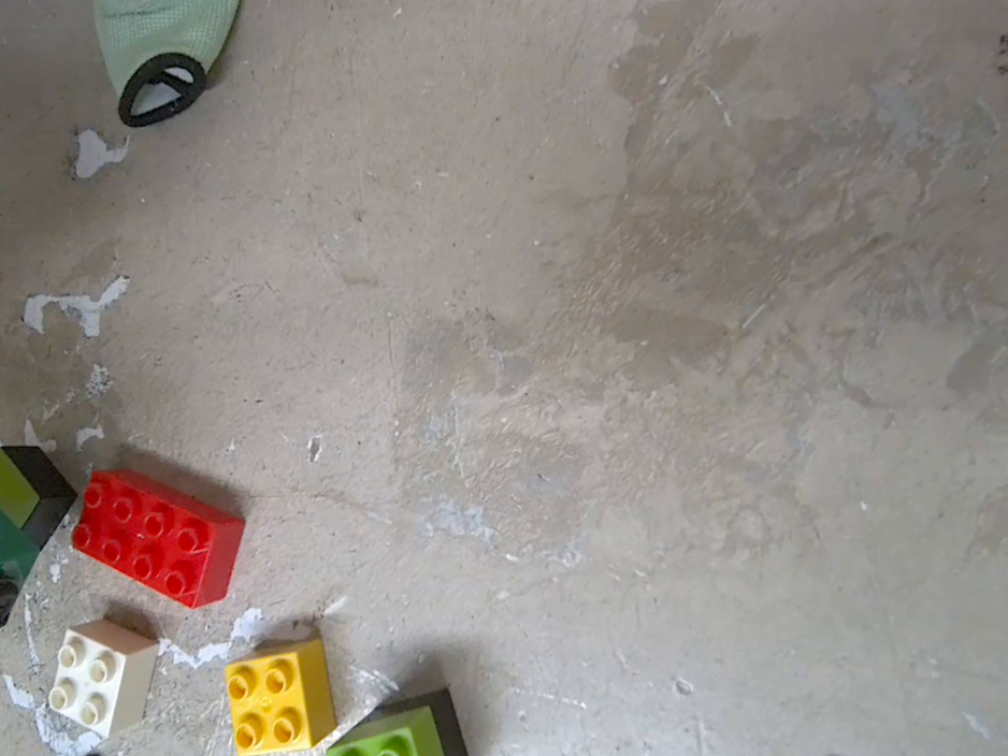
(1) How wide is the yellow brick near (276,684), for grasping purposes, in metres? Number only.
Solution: 0.037
